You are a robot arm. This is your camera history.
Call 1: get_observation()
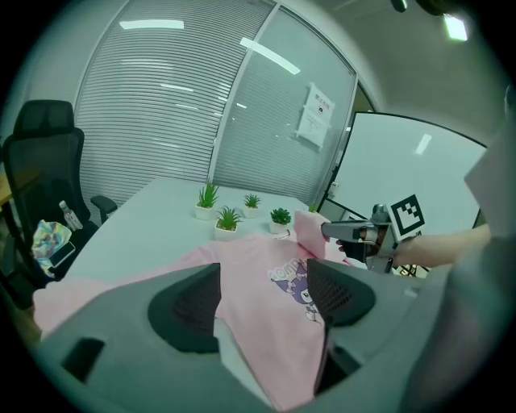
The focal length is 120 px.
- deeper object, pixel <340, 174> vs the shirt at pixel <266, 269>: Pixel <340, 174>
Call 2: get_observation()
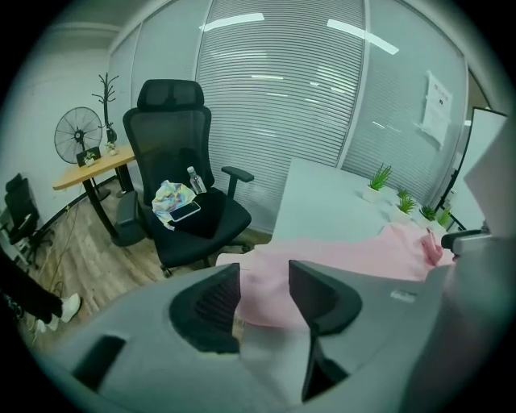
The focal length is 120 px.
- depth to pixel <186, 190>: 66.5 cm
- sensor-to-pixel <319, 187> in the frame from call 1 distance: 123.7 cm
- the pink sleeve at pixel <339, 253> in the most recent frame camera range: 15.3 cm
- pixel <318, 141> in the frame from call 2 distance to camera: 65.5 cm
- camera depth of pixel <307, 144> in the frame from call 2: 67.9 cm
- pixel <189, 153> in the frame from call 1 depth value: 63.0 cm
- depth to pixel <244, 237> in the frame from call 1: 33.3 cm
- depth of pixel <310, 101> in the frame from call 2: 54.5 cm
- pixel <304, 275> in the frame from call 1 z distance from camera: 25.9 cm
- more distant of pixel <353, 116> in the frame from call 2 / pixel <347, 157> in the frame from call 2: Pixel <347, 157> in the frame from call 2
